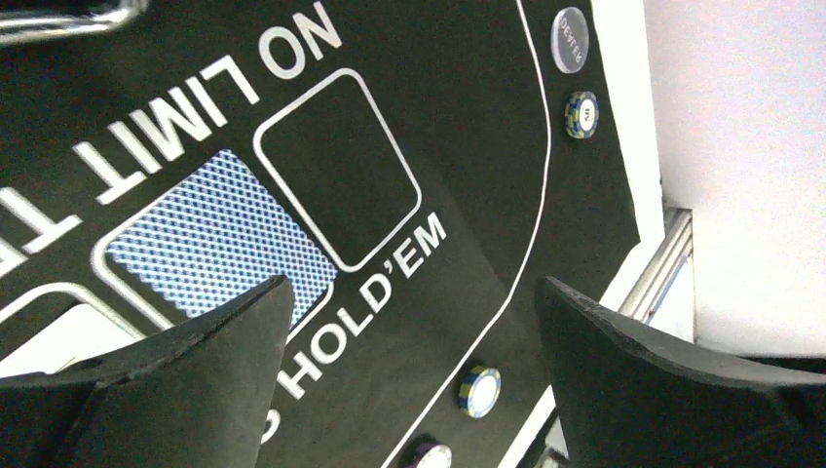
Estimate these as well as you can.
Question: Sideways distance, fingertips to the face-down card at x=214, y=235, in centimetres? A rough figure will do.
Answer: left 9 centimetres

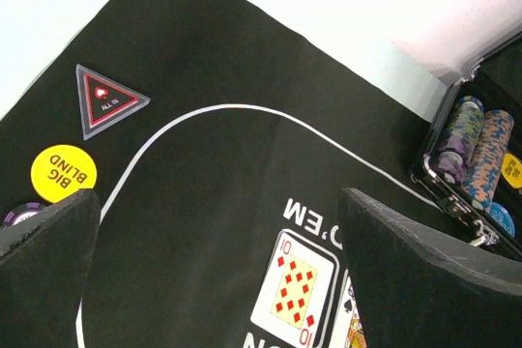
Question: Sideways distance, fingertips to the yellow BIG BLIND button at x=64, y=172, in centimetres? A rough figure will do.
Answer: left 12 centimetres

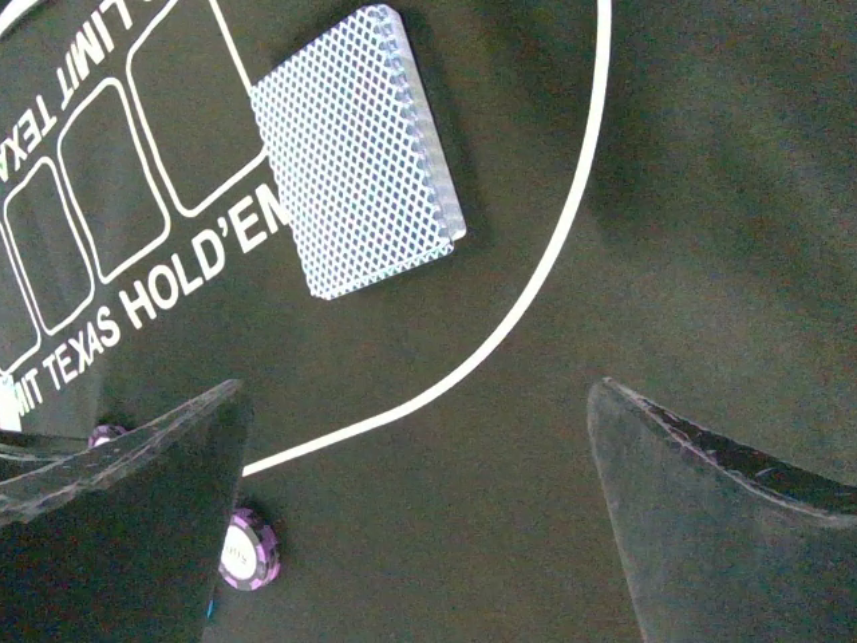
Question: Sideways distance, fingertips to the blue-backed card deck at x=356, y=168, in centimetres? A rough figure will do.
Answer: left 2 centimetres

